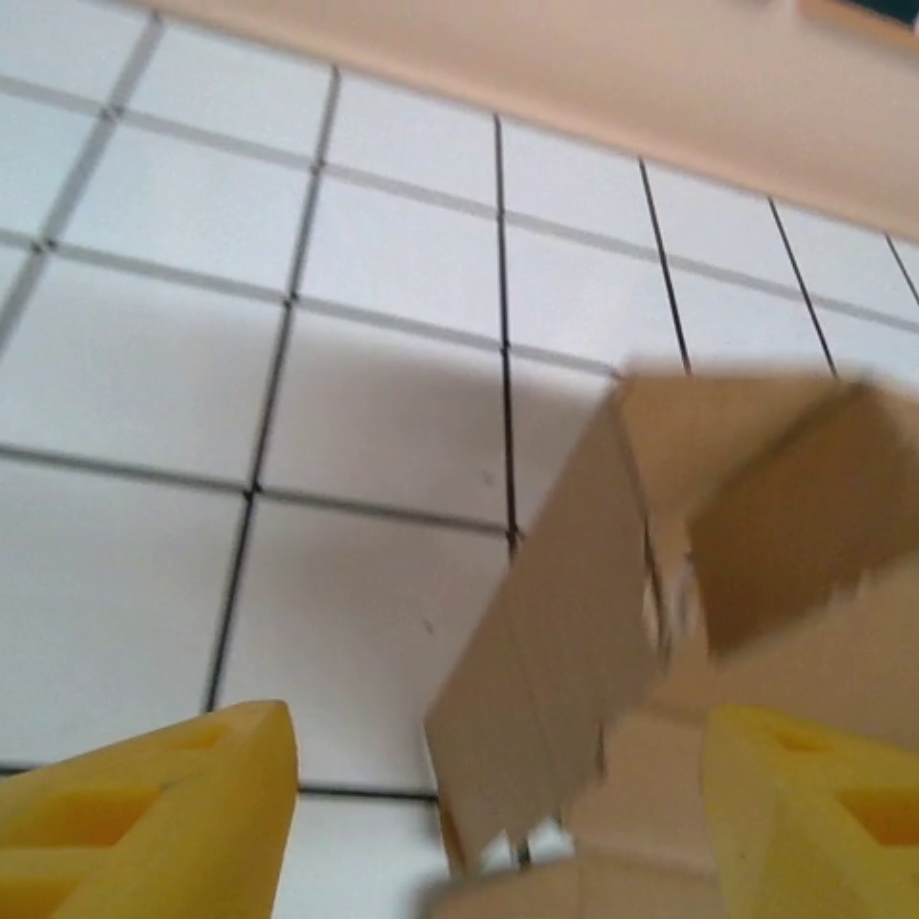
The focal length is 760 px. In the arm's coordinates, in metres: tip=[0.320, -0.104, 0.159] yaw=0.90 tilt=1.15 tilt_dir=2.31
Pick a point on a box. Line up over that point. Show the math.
Box: at (862, 560)
Where the gripper would land: (312, 904)
Offset right in the picture ≈ 0.072 m
Offset up in the picture ≈ 0.040 m
Picture right, in the arm's axes = (cos(yaw), sin(yaw)) = (cos(0.90), sin(0.90)) = (0.622, 0.783)
Picture up, in the arm's axes = (-sin(yaw), cos(yaw)) = (-0.783, 0.622)
Move = offset right × picture right + offset up × picture up = 0.072 × (0.622, 0.783) + 0.040 × (-0.783, 0.622) = (0.013, 0.081) m
New position = tip + move = (0.320, -0.104) + (0.013, 0.081) = (0.333, -0.023) m
Length of the move = √(0.013² + 0.081²) = 0.082 m
Lined up before moving (within 0.02 m)? 0.082 ≥ 0.02, so no
